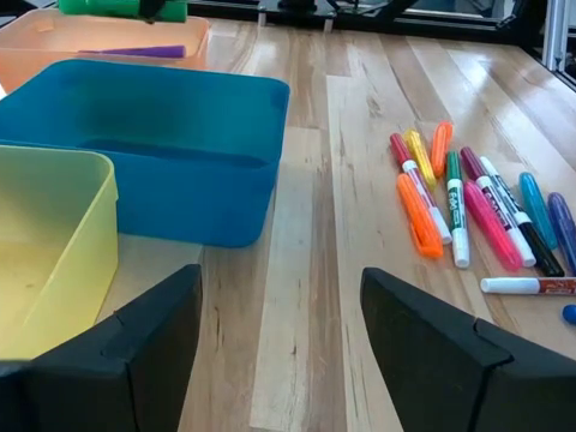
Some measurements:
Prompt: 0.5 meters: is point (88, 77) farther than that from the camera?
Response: Nope.

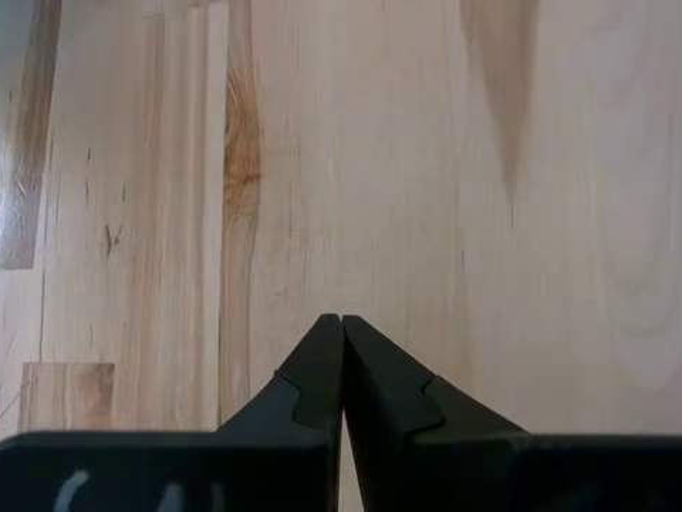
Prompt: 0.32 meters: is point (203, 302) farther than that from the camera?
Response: Nope.

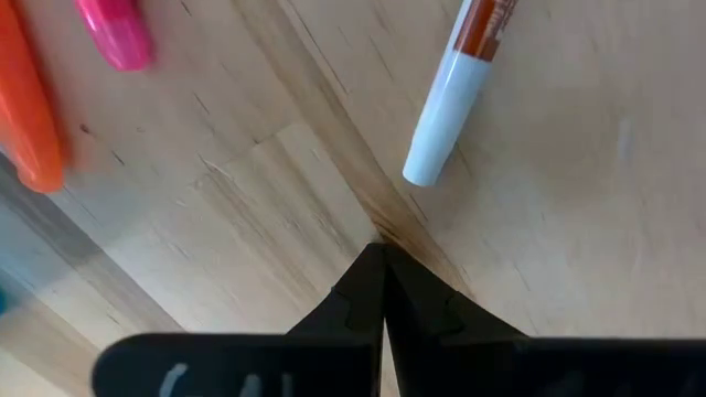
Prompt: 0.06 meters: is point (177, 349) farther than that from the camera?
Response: Nope.

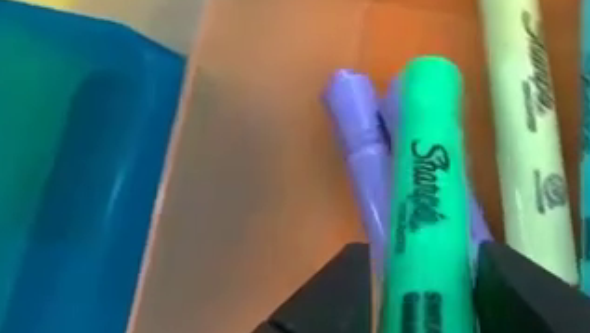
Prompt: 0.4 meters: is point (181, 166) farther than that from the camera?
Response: Nope.

